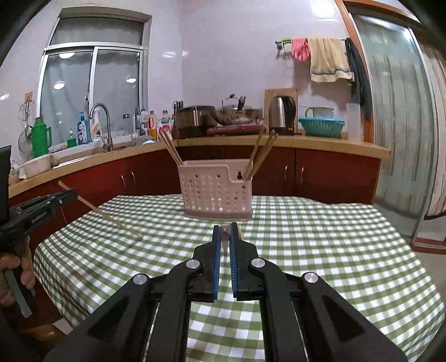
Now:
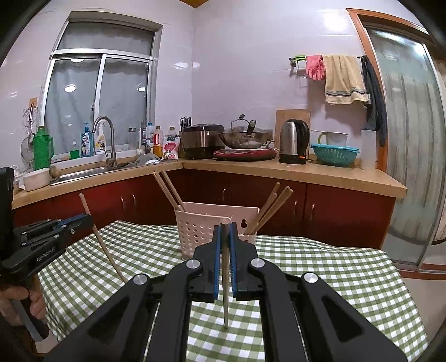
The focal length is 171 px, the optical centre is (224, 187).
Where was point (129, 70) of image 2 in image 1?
[120, 61]
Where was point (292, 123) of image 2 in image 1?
[279, 98]
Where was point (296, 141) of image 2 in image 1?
[284, 114]
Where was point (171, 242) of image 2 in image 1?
[173, 204]
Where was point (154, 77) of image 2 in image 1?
[145, 66]
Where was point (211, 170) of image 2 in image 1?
[205, 145]
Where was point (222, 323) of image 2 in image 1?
[227, 261]
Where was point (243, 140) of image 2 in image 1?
[234, 116]
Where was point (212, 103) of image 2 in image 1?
[202, 87]
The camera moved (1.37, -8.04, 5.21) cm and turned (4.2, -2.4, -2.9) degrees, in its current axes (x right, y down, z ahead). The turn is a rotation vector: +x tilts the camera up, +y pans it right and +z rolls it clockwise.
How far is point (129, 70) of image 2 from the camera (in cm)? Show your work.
Same point in image 1: (120, 61)
Lens distortion: too large to triangulate
Depth by eye ≈ 121.3 cm
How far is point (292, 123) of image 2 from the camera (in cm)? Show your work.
Same point in image 1: (279, 98)
Lens distortion: too large to triangulate
Depth by eye ≈ 77.1 cm
